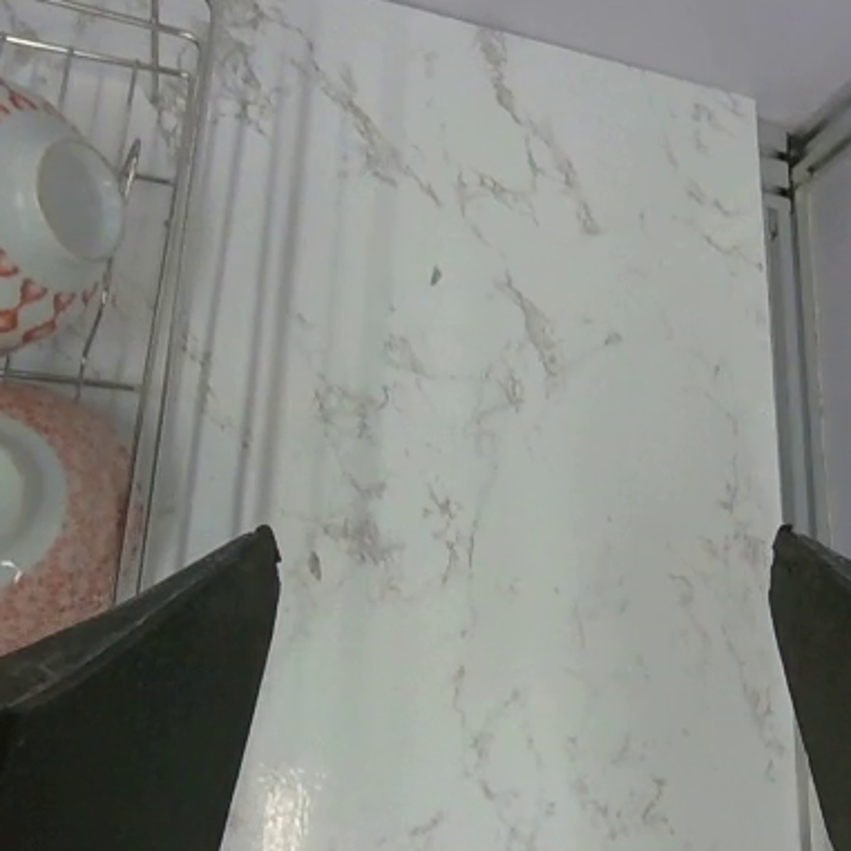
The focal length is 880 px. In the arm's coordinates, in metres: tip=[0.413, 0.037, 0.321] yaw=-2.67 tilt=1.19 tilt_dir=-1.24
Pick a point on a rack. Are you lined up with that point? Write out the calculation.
Rack: pixel (182, 278)
Where the gripper would land if it went straight down: (318, 658)
Offset right in the picture ≈ -0.082 m
Offset up in the picture ≈ 0.187 m
Picture right, in the arm's axes = (cos(yaw), sin(yaw)) = (cos(-2.67), sin(-2.67)) = (-0.891, -0.454)
Picture up, in the arm's axes = (-sin(yaw), cos(yaw)) = (0.454, -0.891)
Move = offset right × picture right + offset up × picture up = -0.082 × (-0.891, -0.454) + 0.187 × (0.454, -0.891) = (0.158, -0.129) m
Target = tip + move = (0.413, 0.037) + (0.158, -0.129) = (0.571, -0.092) m
Distance to move = √(0.158² + (-0.129)²) = 0.204 m
Lined up (within 0.02 m)? 0.204 ≥ 0.02, so no
